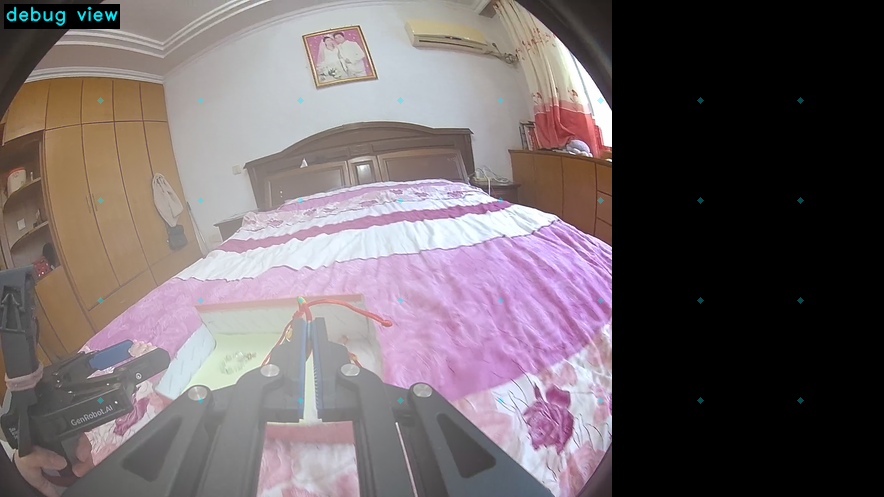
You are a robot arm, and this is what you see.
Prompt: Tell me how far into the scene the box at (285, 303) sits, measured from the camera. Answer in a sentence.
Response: The range from the camera to the box at (285, 303) is 1.0 feet.

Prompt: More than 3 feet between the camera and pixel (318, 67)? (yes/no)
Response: yes

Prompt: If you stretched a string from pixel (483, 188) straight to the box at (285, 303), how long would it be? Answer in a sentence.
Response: The distance of pixel (483, 188) from the box at (285, 303) is about 5.9 feet.

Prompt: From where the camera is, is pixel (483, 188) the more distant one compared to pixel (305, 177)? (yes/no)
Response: no

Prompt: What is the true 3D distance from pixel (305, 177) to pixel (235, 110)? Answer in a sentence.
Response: Going straight from pixel (305, 177) to pixel (235, 110) covers 3.3 feet.

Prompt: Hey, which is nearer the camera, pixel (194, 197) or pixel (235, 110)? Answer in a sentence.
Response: Out of pixel (194, 197) and pixel (235, 110), closest to the camera is pixel (235, 110).

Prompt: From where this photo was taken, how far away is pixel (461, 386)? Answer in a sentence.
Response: In this image, the depth of pixel (461, 386) is roughly 0.6 feet.

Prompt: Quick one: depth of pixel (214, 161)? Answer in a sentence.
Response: The range from the camera to pixel (214, 161) is 6.8 feet.

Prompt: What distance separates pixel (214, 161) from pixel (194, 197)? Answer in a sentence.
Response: Pixel (214, 161) and pixel (194, 197) are 1.6 feet apart.

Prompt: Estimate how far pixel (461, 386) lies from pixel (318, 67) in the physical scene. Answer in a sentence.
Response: Taking depth into account, pixel (318, 67) and pixel (461, 386) are 7.5 feet apart.

